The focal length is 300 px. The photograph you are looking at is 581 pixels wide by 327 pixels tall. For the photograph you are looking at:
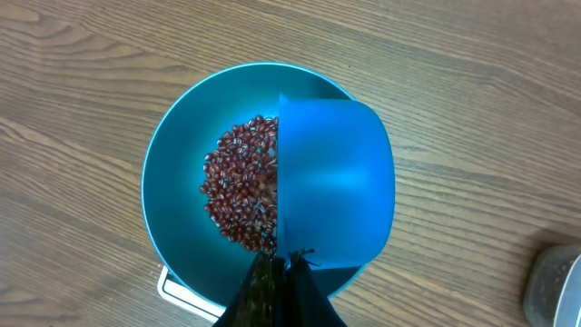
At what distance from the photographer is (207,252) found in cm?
23.0

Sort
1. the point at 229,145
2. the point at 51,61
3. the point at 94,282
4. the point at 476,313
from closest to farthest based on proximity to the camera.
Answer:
1. the point at 229,145
2. the point at 476,313
3. the point at 94,282
4. the point at 51,61

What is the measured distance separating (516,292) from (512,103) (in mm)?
179

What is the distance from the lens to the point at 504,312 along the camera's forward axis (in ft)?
0.892

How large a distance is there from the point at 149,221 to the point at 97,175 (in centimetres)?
15.8

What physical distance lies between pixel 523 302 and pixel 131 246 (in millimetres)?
382

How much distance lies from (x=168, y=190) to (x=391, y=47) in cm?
25.0

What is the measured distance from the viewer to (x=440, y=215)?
0.282 metres

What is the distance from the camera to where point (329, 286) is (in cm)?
19.1

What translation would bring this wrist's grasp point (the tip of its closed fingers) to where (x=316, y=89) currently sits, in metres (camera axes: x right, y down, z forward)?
(0.020, -0.086, 0.112)

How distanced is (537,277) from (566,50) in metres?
0.218

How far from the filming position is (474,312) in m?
0.274

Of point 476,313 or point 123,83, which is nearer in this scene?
point 476,313

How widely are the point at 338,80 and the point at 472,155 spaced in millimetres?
150

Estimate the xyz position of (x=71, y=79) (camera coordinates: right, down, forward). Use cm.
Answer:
(-23.9, -9.1, 32.1)

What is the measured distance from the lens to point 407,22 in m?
0.298

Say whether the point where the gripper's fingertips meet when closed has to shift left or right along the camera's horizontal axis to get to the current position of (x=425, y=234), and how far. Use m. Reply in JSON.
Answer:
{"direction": "right", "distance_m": 0.132}

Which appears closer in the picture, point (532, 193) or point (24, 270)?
point (532, 193)

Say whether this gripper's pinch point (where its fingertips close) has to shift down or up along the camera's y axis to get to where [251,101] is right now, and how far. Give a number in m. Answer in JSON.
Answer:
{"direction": "up", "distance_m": 0.084}

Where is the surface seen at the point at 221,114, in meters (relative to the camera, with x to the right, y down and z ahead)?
(-0.054, -0.038, 0.241)

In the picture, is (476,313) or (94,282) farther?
(94,282)

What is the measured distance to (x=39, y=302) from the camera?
1.003 ft

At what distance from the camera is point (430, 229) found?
28.2 centimetres

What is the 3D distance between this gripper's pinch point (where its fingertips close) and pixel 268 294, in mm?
30

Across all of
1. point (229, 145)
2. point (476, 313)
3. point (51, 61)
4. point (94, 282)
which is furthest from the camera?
point (51, 61)

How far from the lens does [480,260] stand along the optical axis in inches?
10.89

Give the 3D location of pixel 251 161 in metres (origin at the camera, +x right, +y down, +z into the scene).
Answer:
(-0.030, -0.001, 0.249)
